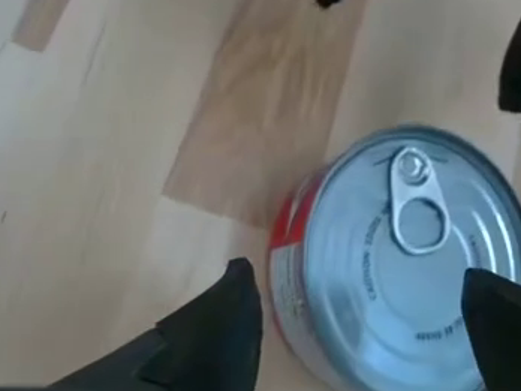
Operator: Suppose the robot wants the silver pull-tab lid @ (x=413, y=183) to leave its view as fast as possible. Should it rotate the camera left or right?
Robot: left
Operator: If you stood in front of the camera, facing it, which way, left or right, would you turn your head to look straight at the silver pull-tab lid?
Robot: left
